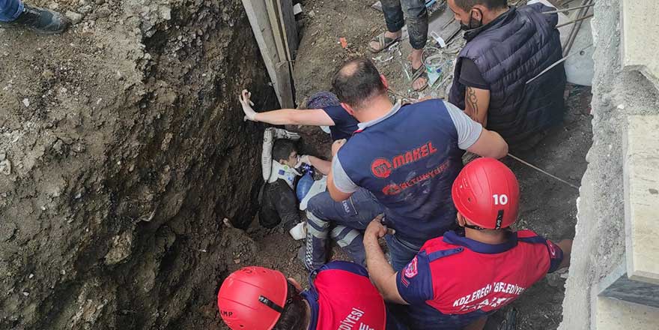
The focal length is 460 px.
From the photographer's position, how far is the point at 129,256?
2953mm

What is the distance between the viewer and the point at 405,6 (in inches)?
145

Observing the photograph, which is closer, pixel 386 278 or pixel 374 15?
pixel 386 278

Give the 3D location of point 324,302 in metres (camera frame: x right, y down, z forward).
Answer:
(-0.02, 0.67, 2.23)

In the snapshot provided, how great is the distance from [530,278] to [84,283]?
8.08 feet

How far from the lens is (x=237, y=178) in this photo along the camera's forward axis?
13.2 ft

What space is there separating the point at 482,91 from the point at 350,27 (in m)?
2.37

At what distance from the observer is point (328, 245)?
12.0 ft

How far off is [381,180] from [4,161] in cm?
209

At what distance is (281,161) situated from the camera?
171 inches

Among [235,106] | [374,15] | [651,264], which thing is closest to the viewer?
[651,264]

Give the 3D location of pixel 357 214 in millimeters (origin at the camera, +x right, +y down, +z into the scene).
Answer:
(194, 345, 3184)

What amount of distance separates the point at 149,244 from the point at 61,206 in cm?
68

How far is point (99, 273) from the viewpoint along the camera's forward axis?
2787 millimetres

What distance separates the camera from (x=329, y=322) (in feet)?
7.09

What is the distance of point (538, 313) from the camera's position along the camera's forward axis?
9.43 feet

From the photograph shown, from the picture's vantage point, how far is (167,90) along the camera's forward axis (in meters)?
3.21

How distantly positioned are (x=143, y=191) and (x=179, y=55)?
41.9 inches

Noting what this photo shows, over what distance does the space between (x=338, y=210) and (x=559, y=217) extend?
1487 millimetres

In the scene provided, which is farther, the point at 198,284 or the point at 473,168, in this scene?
the point at 198,284

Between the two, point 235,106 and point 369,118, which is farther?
point 235,106

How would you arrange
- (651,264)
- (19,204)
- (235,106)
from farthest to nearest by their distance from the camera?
(235,106) > (19,204) > (651,264)

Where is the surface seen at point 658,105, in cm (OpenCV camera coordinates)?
(90, -16, 126)
